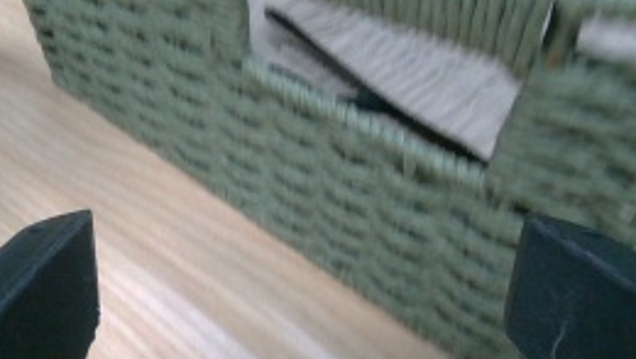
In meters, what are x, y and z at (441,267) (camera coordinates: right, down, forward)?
(0.034, 0.025, 0.154)

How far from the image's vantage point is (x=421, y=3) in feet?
0.372

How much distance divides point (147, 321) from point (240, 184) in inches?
2.41

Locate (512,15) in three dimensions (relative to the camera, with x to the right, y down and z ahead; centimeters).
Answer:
(3.4, -2.9, 10.3)

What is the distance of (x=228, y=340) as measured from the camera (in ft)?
0.574

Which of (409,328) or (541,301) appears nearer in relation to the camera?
(541,301)

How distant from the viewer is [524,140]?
118 millimetres

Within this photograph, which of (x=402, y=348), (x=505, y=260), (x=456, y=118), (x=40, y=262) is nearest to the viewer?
(x=40, y=262)

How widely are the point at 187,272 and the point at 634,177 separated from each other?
5.60 inches

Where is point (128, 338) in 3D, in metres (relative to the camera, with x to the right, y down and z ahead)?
(-0.065, 0.055, 0.174)

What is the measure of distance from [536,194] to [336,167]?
5.7 centimetres

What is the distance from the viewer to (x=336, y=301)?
187mm

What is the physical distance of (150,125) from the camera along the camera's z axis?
0.737ft

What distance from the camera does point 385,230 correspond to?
161mm

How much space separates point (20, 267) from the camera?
6.0 cm

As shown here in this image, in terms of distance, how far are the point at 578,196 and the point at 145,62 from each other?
154mm

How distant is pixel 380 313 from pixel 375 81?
8.9 centimetres

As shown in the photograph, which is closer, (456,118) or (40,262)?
(40,262)

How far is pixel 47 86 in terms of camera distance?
27.2 cm

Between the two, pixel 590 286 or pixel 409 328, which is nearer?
pixel 590 286

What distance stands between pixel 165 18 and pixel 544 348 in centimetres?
14.9

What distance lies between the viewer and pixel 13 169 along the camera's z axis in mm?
229

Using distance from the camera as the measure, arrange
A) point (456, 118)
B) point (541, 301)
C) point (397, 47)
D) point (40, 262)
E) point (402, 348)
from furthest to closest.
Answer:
point (397, 47), point (456, 118), point (402, 348), point (541, 301), point (40, 262)
